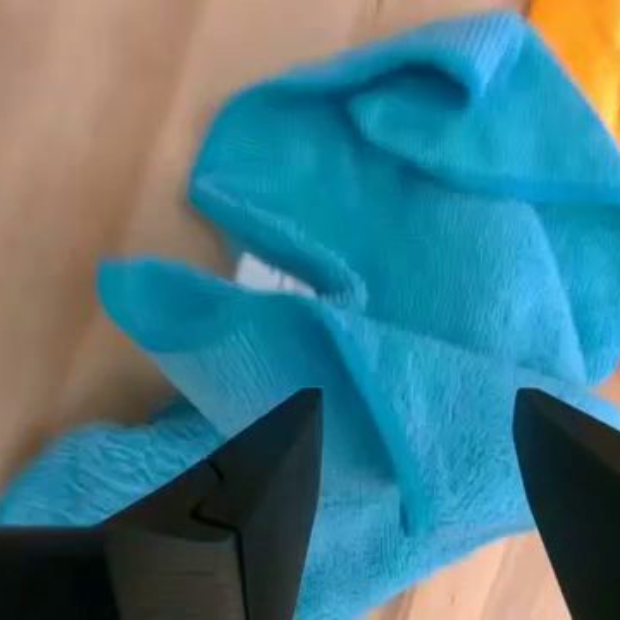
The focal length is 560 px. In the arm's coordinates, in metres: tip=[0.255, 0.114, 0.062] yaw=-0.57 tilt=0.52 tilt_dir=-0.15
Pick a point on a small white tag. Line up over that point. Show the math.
Small white tag: pixel (259, 276)
Going straight down, the gripper lands at: (295, 337)
Error right in the picture ≈ -0.012 m
Error up in the picture ≈ 0.020 m
Picture right, in the arm's axes = (cos(yaw), sin(yaw)) = (cos(-0.57), sin(-0.57)) = (0.842, -0.540)
Picture up, in the arm's axes = (-sin(yaw), cos(yaw)) = (0.540, 0.842)
Move = error right × picture right + error up × picture up = -0.012 × (0.842, -0.540) + 0.020 × (0.540, 0.842) = (0.001, 0.023) m
Goal = tip + move = (0.255, 0.114) + (0.001, 0.023) = (0.256, 0.137) m
Distance to move = √(0.001² + 0.023²) = 0.023 m
Lined up before the move (within 0.02 m)? 0.023 ≥ 0.02, so no
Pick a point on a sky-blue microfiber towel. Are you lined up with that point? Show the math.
Sky-blue microfiber towel: pixel (410, 171)
Going straight down, the gripper lands at: (295, 337)
Error right in the picture ≈ 0.035 m
Error up in the picture ≈ 0.052 m
Picture right, in the arm's axes = (cos(yaw), sin(yaw)) = (cos(-0.57), sin(-0.57)) = (0.842, -0.540)
Picture up, in the arm's axes = (-sin(yaw), cos(yaw)) = (0.540, 0.842)
Move = error right × picture right + error up × picture up = 0.035 × (0.842, -0.540) + 0.052 × (0.540, 0.842) = (0.058, 0.025) m
Goal = tip + move = (0.255, 0.114) + (0.058, 0.025) = (0.313, 0.139) m
Distance to move = √(0.058² + 0.025²) = 0.063 m
Lined up (within 0.02 m)? 0.063 ≥ 0.02, so no
